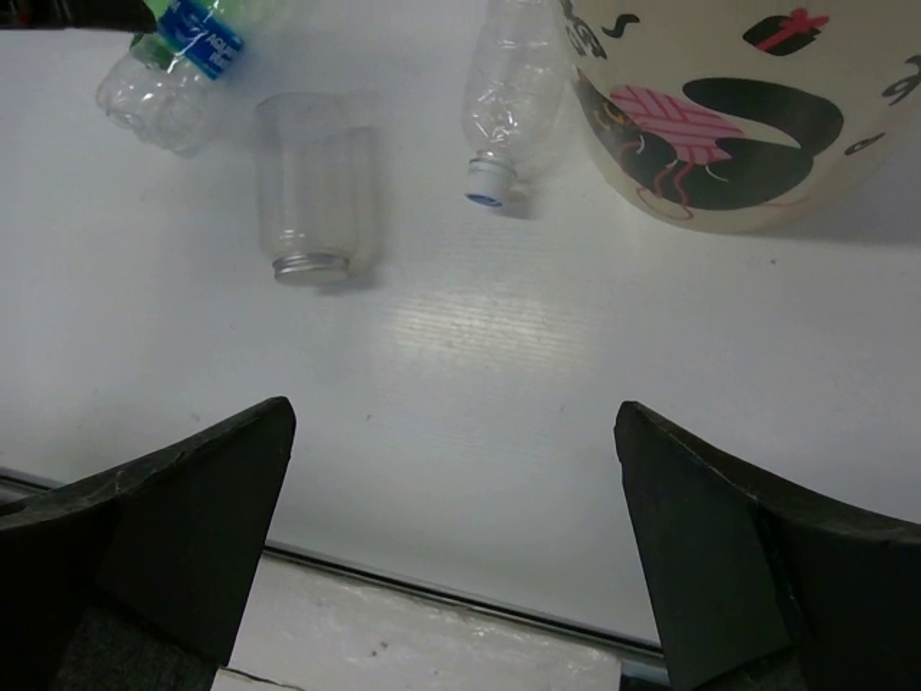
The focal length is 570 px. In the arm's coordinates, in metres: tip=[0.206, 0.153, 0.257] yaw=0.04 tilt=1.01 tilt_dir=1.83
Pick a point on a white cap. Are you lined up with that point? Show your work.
White cap: pixel (491, 179)
Going straight down, the gripper lands at: (587, 405)
Gap right in the image ≈ -0.051 m
Gap up in the image ≈ 0.144 m
Image right, in the arm's axes = (cos(yaw), sin(yaw)) = (cos(0.04), sin(0.04)) = (0.999, 0.040)
Image up, in the arm's axes = (-sin(yaw), cos(yaw)) = (-0.040, 0.999)
Move = gap right × image right + gap up × image up = -0.051 × (0.999, 0.040) + 0.144 × (-0.040, 0.999) = (-0.057, 0.142) m
Target = tip + move = (0.206, 0.153) + (-0.057, 0.142) = (0.149, 0.295) m
Distance to move = √((-0.057)² + 0.142²) = 0.153 m
Lined up (within 0.02 m)? 0.153 ≥ 0.02, so no
